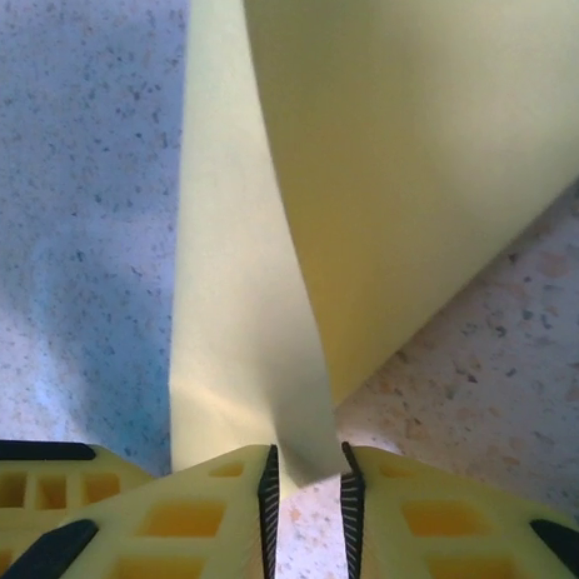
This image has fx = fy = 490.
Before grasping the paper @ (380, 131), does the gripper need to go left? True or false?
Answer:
False
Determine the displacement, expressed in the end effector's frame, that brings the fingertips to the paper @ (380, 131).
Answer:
Right 1.2 cm, up 5.9 cm, forward 2.0 cm
